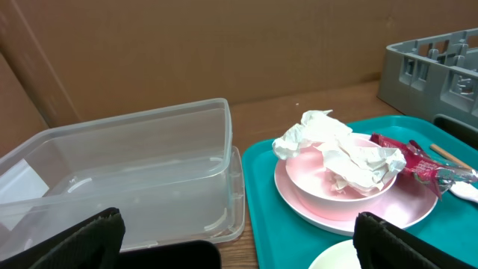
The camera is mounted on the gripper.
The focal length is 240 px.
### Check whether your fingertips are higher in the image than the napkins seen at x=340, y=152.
no

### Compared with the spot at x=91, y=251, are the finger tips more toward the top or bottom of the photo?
top

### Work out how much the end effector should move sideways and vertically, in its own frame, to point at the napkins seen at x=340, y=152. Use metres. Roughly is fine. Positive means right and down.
(0.11, 0.07)

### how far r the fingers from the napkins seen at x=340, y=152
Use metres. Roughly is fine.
0.21

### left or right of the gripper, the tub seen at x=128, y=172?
left

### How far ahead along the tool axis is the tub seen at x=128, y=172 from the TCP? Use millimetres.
288

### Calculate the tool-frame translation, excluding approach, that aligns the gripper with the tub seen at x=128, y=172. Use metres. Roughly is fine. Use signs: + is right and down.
(-0.20, 0.18)

